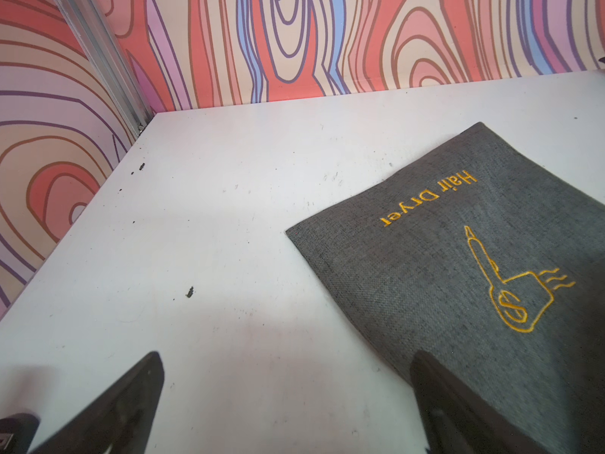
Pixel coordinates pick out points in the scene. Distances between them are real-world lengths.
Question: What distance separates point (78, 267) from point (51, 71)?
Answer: 24.7cm

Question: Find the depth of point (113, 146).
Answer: 37.2cm

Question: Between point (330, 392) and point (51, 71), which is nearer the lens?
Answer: Point (330, 392)

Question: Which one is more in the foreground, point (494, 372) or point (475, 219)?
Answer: Point (494, 372)

